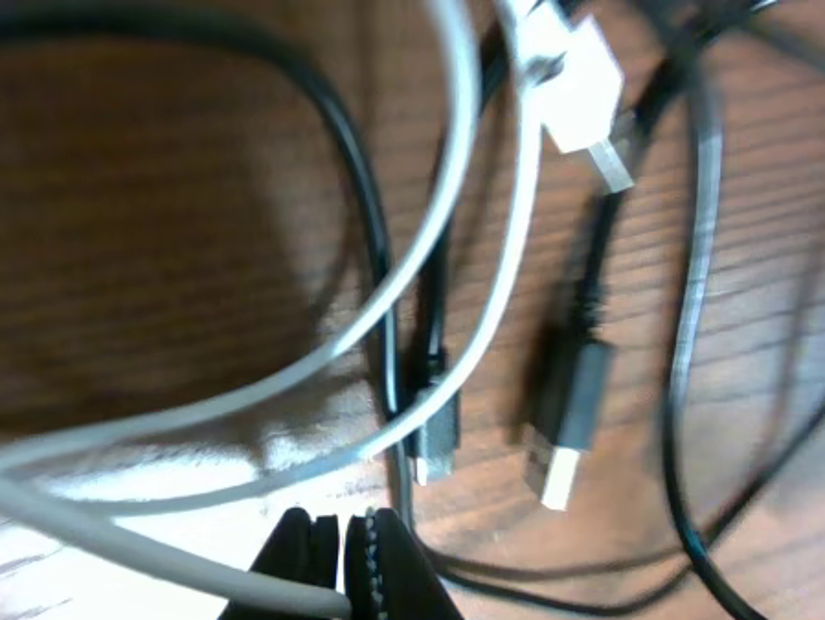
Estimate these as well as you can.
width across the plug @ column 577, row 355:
1.3 centimetres
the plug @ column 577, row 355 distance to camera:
11.7 centimetres
